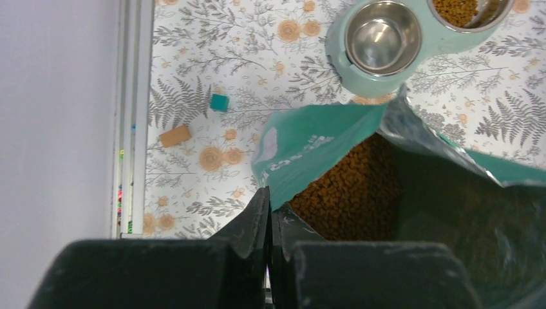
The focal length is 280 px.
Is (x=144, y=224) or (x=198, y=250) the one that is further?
(x=144, y=224)

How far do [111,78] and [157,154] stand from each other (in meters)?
0.177

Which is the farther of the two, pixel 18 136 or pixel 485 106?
pixel 485 106

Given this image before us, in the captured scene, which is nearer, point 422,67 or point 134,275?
point 134,275

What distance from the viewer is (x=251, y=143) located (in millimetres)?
493

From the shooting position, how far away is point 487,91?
0.476 metres

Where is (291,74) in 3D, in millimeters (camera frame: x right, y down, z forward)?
(30, -147, 489)

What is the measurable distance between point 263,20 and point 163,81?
0.209 meters

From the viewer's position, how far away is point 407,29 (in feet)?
1.450

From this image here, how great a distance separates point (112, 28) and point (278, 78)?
32.7 centimetres

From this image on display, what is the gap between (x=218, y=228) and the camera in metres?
0.498

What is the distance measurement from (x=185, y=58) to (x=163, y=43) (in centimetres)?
5.0

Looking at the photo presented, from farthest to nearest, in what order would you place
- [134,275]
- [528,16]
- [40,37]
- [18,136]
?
[528,16], [40,37], [18,136], [134,275]

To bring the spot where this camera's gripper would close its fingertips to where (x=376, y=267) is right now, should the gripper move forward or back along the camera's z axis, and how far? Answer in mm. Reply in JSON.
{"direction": "back", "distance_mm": 118}

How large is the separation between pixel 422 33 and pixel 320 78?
0.170 metres

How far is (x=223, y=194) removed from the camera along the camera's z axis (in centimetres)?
49.6

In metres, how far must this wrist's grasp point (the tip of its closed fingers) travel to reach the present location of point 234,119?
0.362

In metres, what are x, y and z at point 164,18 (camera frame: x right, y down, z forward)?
(-0.199, -0.251, 0.497)

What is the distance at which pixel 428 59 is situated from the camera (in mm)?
480

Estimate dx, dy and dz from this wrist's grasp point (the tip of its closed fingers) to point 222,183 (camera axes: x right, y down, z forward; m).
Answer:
(-0.091, 0.027, 0.347)

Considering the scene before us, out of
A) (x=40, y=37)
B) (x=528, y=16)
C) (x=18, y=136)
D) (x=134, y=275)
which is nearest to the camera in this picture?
(x=134, y=275)

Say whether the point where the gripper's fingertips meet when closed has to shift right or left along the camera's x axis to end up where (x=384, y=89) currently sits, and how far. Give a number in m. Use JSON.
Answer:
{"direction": "right", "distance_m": 0.187}

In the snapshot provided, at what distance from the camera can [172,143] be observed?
49.1 centimetres

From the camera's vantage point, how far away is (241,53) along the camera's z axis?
49.2cm

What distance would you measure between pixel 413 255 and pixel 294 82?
0.479m

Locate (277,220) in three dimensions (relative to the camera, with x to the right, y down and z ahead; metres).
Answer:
(0.001, 0.022, 0.096)

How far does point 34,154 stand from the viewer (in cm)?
37.6
